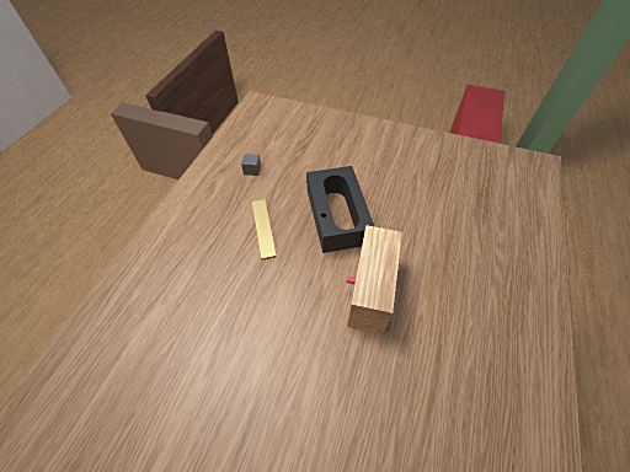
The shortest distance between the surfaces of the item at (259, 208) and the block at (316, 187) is 81 mm.
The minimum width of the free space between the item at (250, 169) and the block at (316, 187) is 109 mm.
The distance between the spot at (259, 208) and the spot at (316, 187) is 120 mm.
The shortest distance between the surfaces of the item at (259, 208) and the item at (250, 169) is 72 mm.
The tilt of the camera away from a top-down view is 35 deg.
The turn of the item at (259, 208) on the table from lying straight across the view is 77 deg.
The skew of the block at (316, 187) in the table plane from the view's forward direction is 11 deg.
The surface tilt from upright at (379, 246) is 90 deg.
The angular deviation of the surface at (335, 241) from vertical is 1 deg.
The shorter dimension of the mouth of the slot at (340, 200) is 45 mm.
